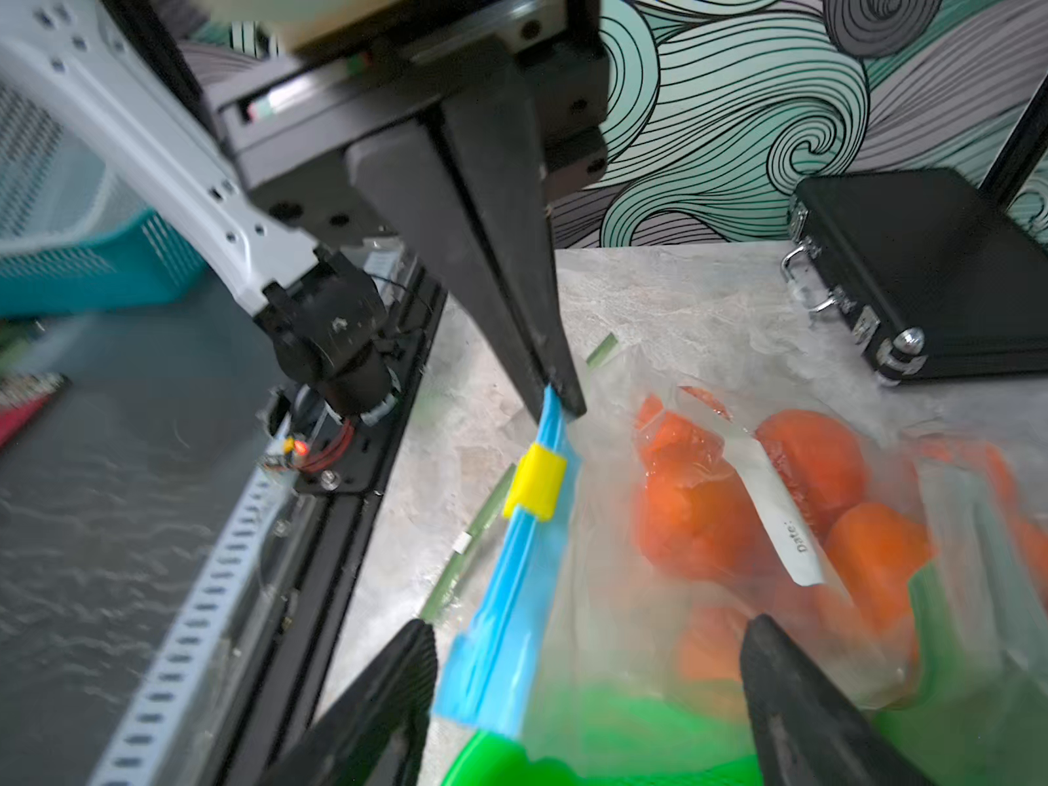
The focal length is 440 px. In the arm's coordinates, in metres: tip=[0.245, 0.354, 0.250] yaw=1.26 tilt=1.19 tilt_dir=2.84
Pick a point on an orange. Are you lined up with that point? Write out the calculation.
Orange: at (809, 443)
Going straight down, the gripper lands at: (588, 750)
Gap right in the picture ≈ 0.134 m
Gap up in the picture ≈ 0.130 m
Picture right, in the arm's axes = (cos(yaw), sin(yaw)) = (cos(1.26), sin(1.26)) = (0.306, 0.952)
Picture up, in the arm's axes = (-sin(yaw), cos(yaw)) = (-0.952, 0.306)
Move = gap right × picture right + gap up × picture up = 0.134 × (0.306, 0.952) + 0.130 × (-0.952, 0.306) = (-0.083, 0.167) m
New position = tip + move = (0.245, 0.354) + (-0.083, 0.167) = (0.162, 0.521) m
Distance to move = √((-0.083)² + 0.167²) = 0.186 m
Lined up (within 0.02 m)? 0.186 ≥ 0.02, so no
